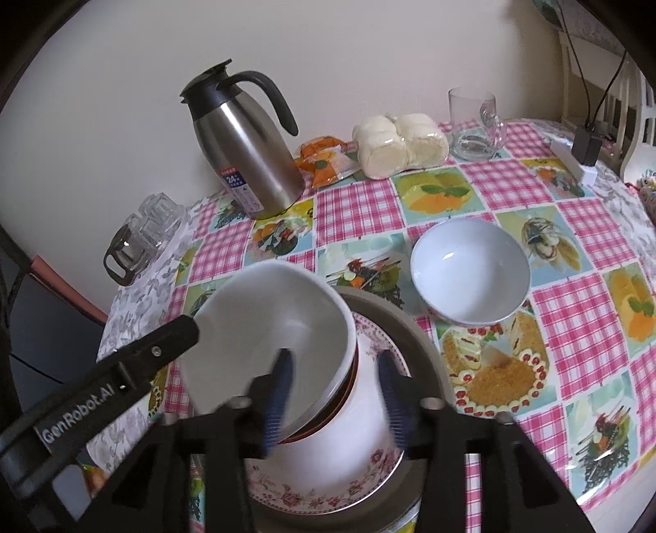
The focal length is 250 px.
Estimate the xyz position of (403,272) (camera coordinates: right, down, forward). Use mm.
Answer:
(80, -19, 277)

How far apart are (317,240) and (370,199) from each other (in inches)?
3.92

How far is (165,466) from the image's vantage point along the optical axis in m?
0.044

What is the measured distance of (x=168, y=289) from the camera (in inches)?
16.57

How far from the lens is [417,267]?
0.218 m

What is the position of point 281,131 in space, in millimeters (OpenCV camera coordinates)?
(-109, -339, 460)

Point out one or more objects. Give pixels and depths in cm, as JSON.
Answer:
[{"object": "grey plate", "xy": [422, 340], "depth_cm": 17.4}, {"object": "big white bowl", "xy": [271, 328], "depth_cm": 18.6}, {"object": "steel jug", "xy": [246, 152], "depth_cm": 31.8}, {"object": "flowered plate", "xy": [328, 488], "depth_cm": 15.0}, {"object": "small white bowl", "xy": [472, 271], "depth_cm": 23.1}]

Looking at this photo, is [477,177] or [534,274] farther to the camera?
[477,177]

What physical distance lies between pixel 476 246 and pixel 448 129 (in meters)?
0.355

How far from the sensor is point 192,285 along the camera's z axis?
395 millimetres

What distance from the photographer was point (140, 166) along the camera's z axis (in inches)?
18.47

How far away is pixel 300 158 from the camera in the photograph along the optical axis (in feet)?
1.446

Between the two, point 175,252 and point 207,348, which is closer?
point 207,348

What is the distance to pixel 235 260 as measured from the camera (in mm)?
384

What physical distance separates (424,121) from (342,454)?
447 millimetres

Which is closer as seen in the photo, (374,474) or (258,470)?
(374,474)

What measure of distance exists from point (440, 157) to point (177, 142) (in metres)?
0.573

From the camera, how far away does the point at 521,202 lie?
0.265 m
